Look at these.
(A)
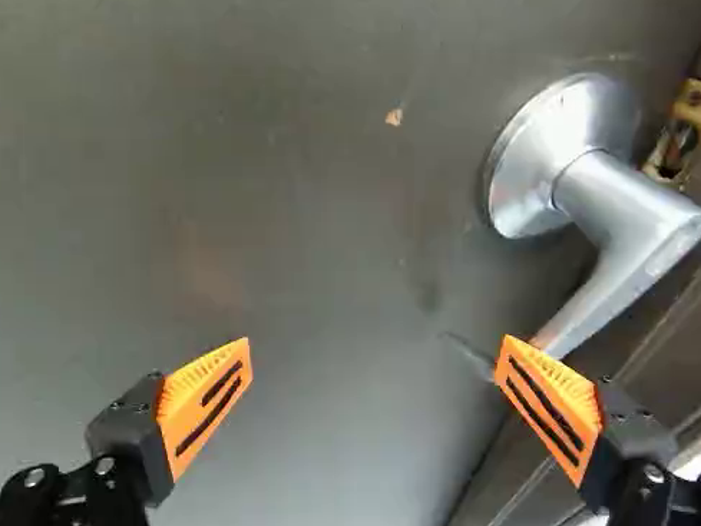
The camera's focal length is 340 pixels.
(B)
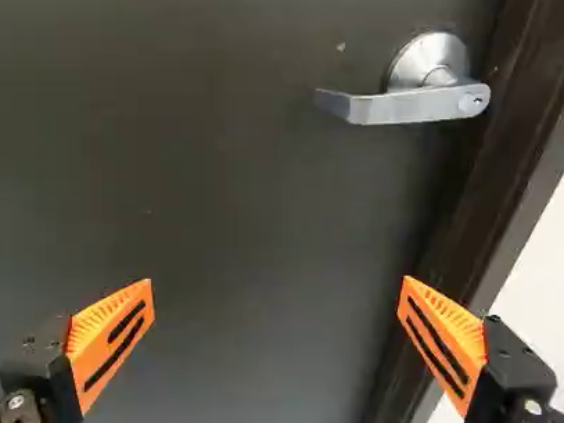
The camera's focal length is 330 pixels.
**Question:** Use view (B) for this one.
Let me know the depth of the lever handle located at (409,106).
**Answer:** 26.9 cm

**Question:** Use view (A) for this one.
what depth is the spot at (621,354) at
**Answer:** 22.5 cm

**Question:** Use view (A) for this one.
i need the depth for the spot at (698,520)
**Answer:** 8.8 cm

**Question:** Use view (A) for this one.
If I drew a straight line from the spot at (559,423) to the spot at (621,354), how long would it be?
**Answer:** 14.7 cm

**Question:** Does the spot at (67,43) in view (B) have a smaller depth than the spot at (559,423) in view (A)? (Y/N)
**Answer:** N

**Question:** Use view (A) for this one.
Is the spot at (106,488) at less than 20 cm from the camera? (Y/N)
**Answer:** Y

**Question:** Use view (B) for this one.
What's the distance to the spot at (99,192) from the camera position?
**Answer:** 31.4 cm

